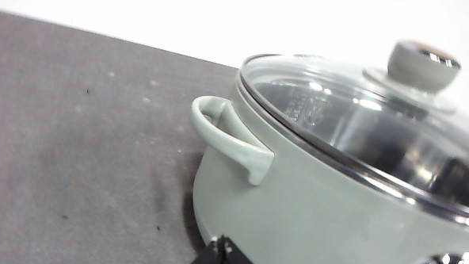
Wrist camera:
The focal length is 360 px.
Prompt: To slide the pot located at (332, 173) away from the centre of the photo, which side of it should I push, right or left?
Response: left

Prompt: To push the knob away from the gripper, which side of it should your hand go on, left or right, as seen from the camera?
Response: left

